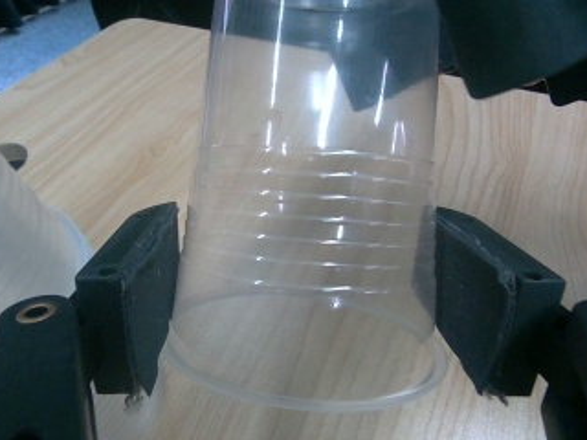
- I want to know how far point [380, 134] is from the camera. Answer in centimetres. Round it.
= 8
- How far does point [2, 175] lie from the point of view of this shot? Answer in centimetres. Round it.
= 9
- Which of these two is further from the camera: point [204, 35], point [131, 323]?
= point [204, 35]
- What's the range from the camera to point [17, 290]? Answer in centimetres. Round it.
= 9
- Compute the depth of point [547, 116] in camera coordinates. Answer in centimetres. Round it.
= 31
